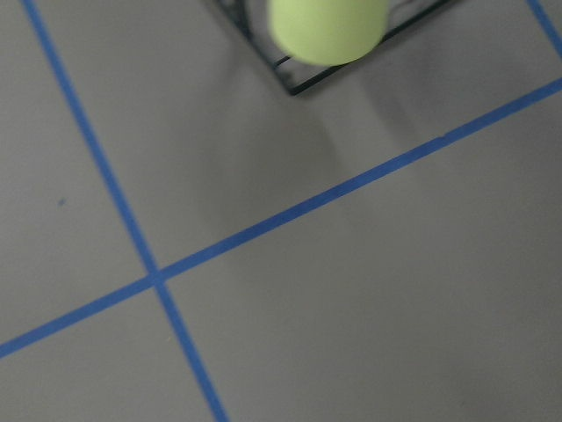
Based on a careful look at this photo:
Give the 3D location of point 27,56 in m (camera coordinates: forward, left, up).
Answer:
(0.355, 0.222, 0.137)

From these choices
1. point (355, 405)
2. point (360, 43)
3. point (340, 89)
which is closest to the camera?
point (360, 43)

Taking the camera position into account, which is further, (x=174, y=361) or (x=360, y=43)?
(x=174, y=361)

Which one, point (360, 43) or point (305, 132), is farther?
point (305, 132)

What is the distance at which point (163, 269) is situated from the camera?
1.099 feet

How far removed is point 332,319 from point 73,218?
230 mm

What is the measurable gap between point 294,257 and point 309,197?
52 mm

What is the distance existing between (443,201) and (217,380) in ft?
0.78

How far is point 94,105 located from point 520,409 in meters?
0.43

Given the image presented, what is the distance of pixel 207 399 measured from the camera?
0.32 meters

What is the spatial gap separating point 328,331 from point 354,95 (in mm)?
201

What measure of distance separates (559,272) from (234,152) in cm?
29.1

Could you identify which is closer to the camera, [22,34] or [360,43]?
[360,43]

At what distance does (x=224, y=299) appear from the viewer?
1.092ft

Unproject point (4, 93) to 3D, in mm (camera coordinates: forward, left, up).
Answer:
(351, 239, 103)

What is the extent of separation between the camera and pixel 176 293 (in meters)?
0.33

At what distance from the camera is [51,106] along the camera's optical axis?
1.148ft

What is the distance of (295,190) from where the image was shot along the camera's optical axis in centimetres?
34.4

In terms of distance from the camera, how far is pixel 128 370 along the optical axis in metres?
0.33

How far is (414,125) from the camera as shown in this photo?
1.153ft

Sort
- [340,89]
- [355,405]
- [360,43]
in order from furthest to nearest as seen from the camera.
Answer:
[340,89] > [355,405] > [360,43]

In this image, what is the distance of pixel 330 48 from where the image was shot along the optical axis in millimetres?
254

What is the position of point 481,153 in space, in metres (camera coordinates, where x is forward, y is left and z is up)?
(0.349, -0.172, 0.051)
